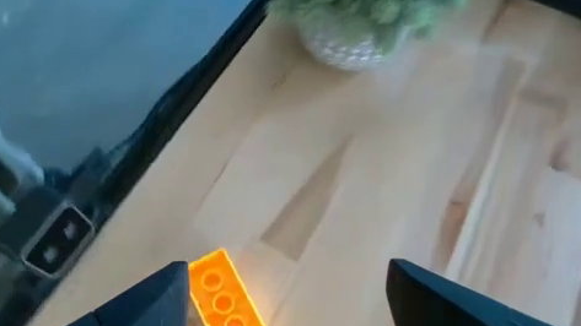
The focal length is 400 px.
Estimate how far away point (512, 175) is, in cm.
31.3
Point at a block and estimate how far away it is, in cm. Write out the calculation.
Location: (227, 305)
Edges: (200, 317), (249, 293)
Size in pixels = √((249 − 200)² + (317 − 293)²) = 55 px
Real size ≈ 3.3 cm
Distance = focal length × real size ÷ size in pixels = 400 × 3.3 ÷ 55 = 24.0 cm
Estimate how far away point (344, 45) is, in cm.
30.1
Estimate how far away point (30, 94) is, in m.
0.328
